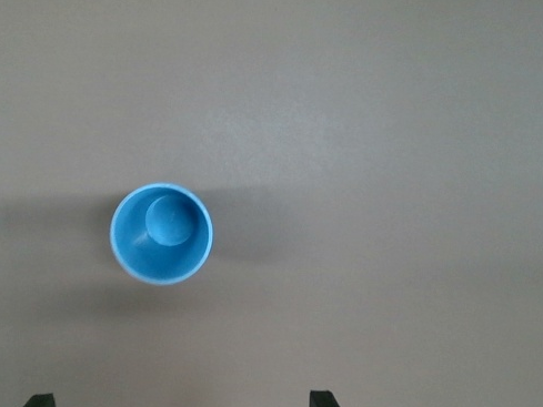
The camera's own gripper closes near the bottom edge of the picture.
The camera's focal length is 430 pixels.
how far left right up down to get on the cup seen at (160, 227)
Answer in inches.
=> left: 1.5; up: 1.7
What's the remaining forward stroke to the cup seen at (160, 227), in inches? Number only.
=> 11.3
